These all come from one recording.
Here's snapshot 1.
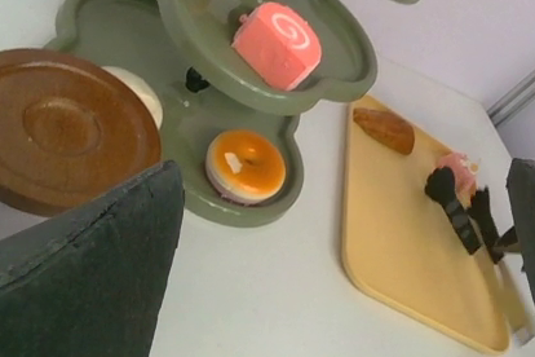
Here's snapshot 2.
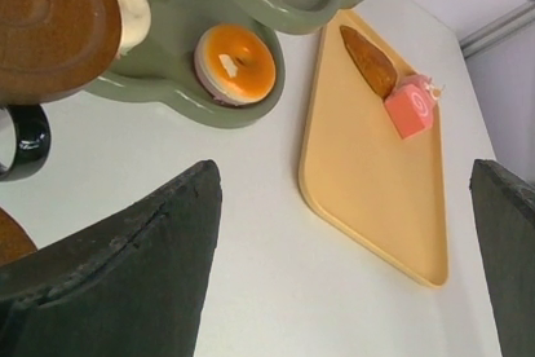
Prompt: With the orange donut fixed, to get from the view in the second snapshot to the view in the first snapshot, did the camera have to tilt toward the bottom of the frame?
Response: No.

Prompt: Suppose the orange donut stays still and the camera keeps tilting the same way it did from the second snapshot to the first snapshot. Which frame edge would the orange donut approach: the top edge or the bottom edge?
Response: The bottom edge.

